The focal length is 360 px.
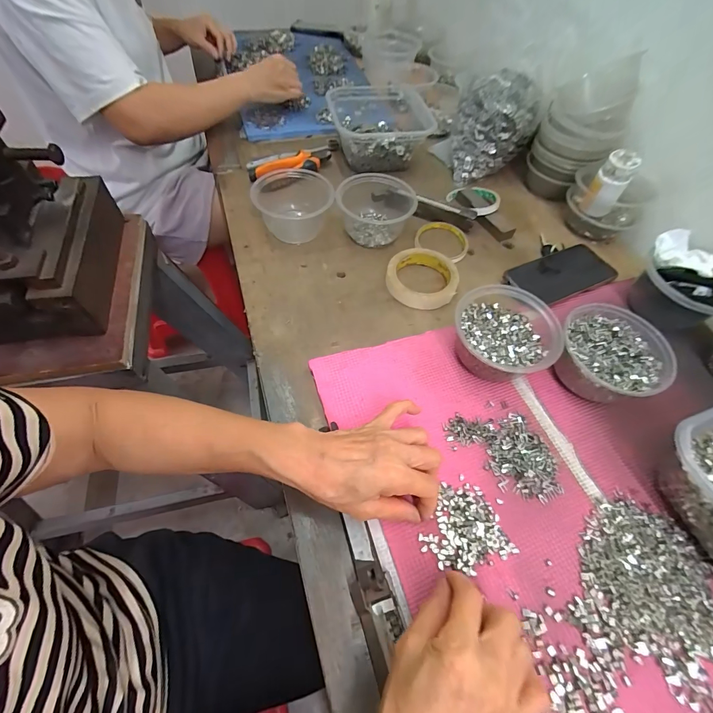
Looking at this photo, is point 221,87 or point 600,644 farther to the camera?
point 221,87

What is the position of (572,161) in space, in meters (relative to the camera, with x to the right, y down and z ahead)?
(0.358, -0.321, 0.587)

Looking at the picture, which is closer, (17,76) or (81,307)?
(81,307)

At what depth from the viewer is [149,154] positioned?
736 mm

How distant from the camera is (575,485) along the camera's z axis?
1.172 ft

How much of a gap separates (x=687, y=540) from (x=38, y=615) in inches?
20.10

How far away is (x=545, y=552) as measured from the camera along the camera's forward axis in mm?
324

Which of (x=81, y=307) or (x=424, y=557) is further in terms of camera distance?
(x=81, y=307)

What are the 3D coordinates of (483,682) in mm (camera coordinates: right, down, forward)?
(75, 194, 212)

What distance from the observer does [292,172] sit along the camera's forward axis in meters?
0.560

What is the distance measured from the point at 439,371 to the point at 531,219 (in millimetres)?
357

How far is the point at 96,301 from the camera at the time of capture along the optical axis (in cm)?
47.7

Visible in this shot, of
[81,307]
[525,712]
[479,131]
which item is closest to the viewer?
[525,712]

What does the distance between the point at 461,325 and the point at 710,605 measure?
322 mm

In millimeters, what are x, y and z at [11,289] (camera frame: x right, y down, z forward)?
(-387, -75, 399)

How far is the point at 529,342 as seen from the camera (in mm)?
412

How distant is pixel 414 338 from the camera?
0.445 meters

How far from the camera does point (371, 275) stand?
0.511m

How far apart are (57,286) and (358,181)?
416 mm

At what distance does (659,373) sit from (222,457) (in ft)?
1.469

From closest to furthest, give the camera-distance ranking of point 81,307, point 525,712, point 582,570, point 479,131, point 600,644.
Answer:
point 525,712, point 600,644, point 582,570, point 81,307, point 479,131

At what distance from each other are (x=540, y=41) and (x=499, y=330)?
1.697 ft

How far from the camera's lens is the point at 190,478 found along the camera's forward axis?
1015 millimetres
